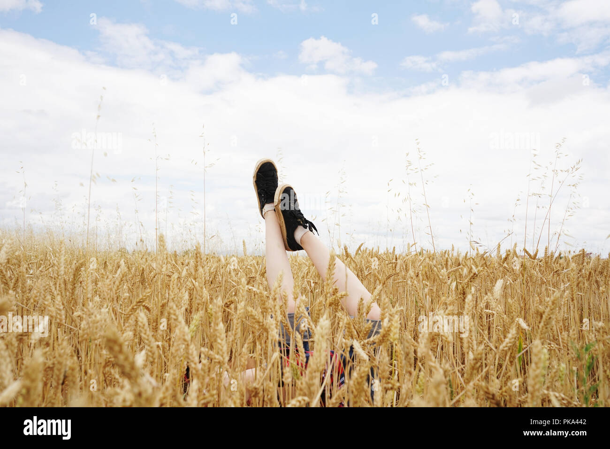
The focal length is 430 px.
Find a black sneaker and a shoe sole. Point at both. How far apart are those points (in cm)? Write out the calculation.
Black sneaker: pixel (290, 216), depth ≈ 157.4 cm
Shoe sole: pixel (280, 213), depth ≈ 159.5 cm
Gap across the image ≈ 3.9 cm
Depth gap = 159.5 − 157.4 = 2.1 cm
Total distance = √(gap across the image² + depth gap²) = √(3.9² + 2.1²) = 4.4 cm
